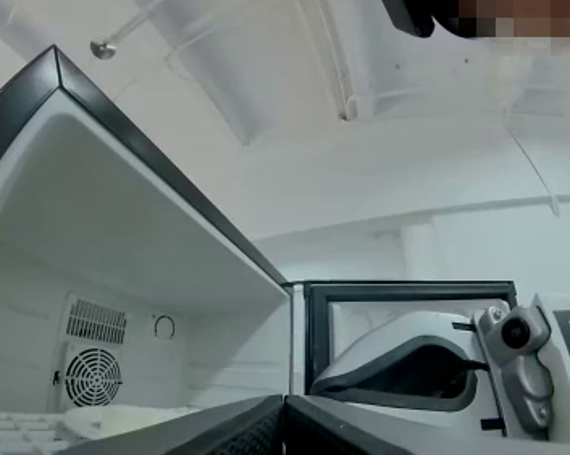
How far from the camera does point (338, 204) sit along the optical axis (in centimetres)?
235.9

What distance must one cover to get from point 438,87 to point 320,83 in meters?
1.381

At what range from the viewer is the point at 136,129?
164 mm

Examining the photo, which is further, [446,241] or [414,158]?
[414,158]

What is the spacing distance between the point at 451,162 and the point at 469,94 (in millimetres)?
1182

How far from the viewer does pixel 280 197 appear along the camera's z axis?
2670 mm

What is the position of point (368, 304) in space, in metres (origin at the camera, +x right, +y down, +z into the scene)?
(0.155, 0.136, 0.416)

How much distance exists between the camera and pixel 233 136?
3262 mm

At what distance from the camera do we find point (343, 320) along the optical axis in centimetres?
40.5

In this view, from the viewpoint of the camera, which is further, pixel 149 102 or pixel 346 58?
pixel 149 102

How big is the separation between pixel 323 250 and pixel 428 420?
2807 mm

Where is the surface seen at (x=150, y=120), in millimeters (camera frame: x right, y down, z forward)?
(-1843, -1572, 3168)

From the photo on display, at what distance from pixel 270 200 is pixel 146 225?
8.221ft

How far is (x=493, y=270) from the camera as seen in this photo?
63.06 inches

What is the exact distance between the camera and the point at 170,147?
3582mm

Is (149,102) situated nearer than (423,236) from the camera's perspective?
No

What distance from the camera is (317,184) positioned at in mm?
2570
